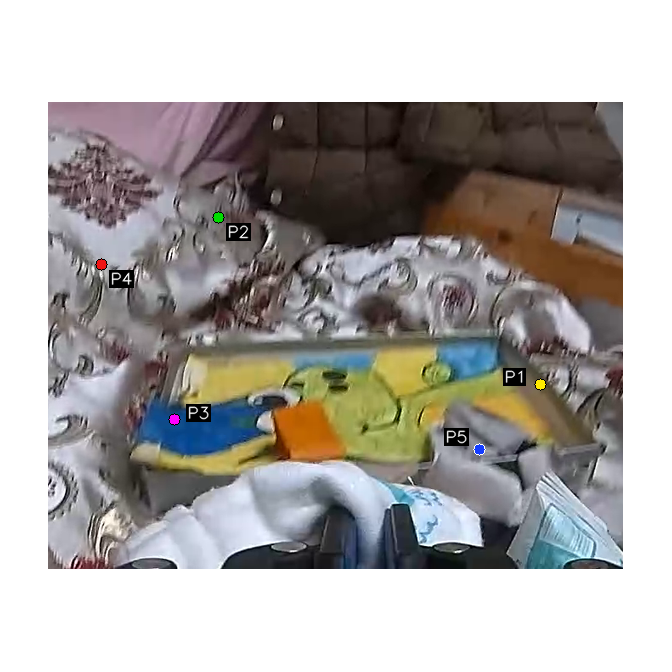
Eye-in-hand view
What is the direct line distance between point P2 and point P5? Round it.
22 in
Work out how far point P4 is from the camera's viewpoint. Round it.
28 in
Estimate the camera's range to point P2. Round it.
35 in
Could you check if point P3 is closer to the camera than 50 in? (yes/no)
yes
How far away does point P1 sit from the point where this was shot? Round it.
24 in
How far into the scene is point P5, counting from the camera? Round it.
19 in
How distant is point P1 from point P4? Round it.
20 in
